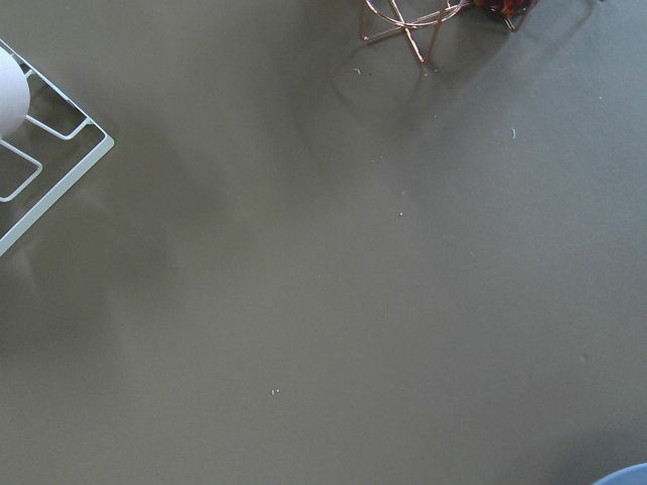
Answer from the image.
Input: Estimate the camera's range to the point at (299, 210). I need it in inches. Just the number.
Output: 15.5
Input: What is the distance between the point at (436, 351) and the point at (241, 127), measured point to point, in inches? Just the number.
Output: 9.8
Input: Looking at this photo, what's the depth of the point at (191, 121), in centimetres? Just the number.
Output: 41.6
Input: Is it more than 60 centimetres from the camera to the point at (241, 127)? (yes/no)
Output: no
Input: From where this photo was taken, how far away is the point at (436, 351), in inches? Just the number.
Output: 14.4
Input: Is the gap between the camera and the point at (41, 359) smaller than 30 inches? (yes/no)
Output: yes
